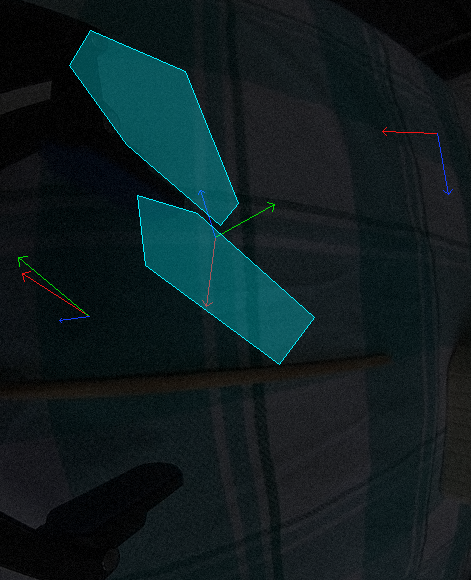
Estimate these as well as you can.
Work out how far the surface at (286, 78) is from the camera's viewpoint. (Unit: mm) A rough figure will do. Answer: 179 millimetres
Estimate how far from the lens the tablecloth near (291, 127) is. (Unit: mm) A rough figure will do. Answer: 176 millimetres
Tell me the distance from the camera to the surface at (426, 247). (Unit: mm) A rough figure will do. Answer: 230 millimetres
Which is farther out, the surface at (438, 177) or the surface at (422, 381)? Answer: The surface at (438, 177)
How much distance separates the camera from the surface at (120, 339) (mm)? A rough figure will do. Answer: 123 millimetres
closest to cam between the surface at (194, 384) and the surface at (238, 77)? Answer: The surface at (194, 384)
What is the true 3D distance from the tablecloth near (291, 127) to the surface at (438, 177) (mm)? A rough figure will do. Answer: 176 millimetres
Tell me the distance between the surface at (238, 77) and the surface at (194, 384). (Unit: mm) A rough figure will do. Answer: 167 millimetres
